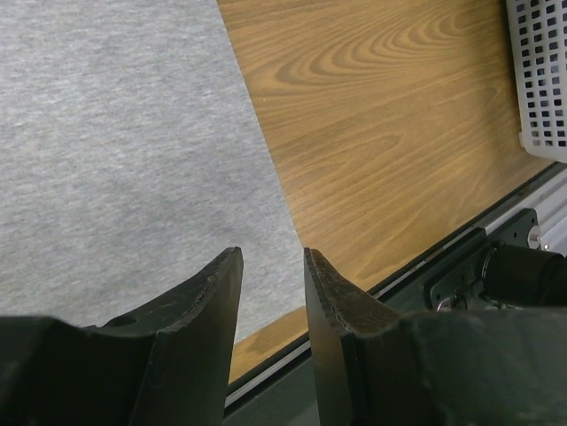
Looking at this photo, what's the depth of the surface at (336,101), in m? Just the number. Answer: 0.264
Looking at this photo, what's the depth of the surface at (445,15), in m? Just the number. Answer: 0.314
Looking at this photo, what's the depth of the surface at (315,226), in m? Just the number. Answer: 0.267
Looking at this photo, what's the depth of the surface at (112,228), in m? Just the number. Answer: 0.197
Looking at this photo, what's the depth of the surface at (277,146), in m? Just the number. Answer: 0.244
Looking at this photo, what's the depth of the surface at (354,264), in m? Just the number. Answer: 0.290
